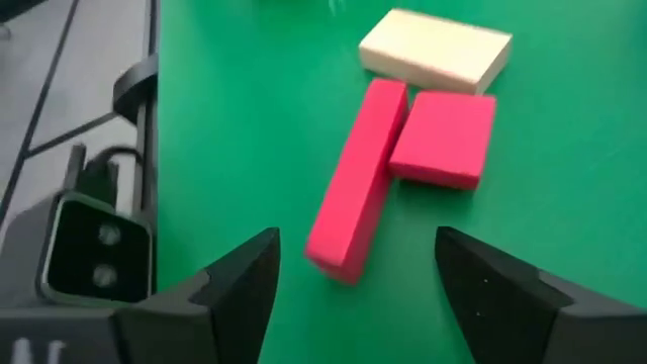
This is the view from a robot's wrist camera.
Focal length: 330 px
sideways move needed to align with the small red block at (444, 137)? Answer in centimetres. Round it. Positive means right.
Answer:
3
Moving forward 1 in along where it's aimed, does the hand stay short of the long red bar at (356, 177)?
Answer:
No
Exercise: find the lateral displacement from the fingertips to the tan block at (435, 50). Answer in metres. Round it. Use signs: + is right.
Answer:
0.04
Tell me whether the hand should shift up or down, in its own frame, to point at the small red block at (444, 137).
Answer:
up
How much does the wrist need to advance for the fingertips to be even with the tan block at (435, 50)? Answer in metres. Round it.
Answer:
0.06
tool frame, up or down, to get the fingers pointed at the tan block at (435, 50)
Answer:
up
